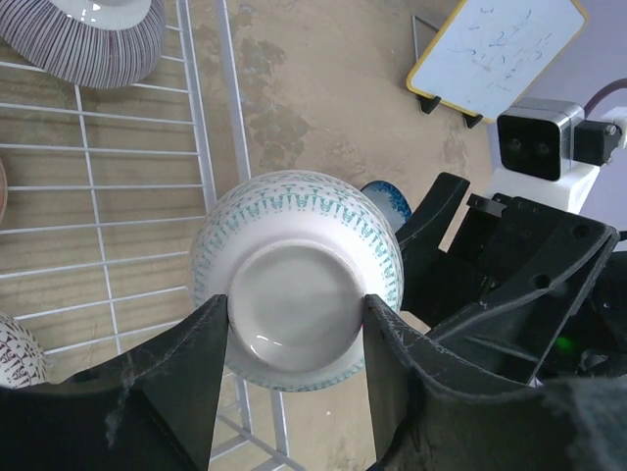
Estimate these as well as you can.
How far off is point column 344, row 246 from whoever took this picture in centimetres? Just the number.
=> 15.3
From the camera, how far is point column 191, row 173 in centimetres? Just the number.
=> 35.7
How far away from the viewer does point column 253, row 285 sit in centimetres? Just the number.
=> 14.5
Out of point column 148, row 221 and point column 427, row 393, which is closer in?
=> point column 427, row 393
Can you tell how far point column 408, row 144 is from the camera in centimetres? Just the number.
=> 58.8
